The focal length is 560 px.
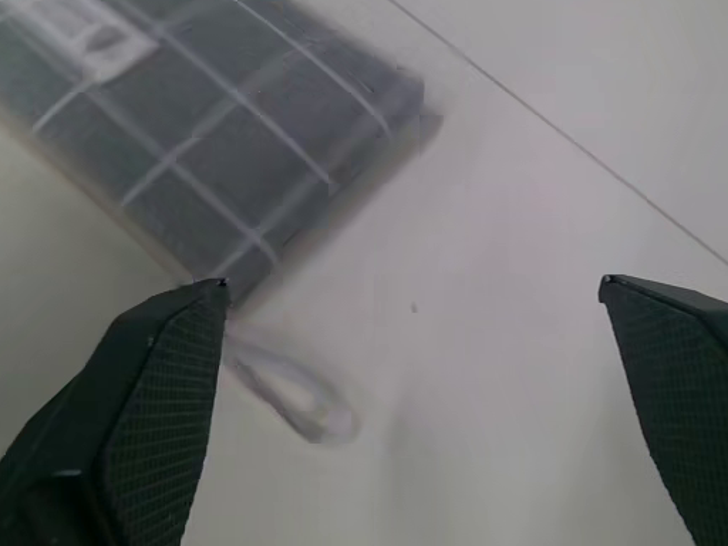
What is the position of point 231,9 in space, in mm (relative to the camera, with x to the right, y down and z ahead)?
(-58, -115, 240)

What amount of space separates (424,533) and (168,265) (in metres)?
0.124

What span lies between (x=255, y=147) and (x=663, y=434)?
0.563ft

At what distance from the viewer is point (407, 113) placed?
0.251 m

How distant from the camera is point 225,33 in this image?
9.10 inches

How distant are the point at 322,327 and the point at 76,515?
0.147m

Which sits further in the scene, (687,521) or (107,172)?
(107,172)

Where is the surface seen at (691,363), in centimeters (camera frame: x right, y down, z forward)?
(4.4, 1.2, 7.5)

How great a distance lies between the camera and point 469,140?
254 millimetres

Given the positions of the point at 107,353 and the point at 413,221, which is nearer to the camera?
the point at 107,353

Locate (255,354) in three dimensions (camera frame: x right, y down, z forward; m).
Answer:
(-0.037, 0.028, 0.194)

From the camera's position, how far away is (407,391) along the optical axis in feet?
0.661

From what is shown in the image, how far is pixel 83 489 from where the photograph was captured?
5.6 centimetres

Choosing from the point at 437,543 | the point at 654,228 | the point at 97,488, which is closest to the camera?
the point at 97,488

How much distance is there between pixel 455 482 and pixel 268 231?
4.30 inches

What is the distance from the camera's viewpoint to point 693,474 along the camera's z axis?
74 millimetres

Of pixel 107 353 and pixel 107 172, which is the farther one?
pixel 107 172

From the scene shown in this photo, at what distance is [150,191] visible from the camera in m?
0.198

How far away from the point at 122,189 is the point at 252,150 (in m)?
0.048

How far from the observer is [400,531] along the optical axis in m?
0.182

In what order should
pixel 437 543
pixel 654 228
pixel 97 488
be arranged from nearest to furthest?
pixel 97 488 < pixel 437 543 < pixel 654 228

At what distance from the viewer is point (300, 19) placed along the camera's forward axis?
25.5 cm
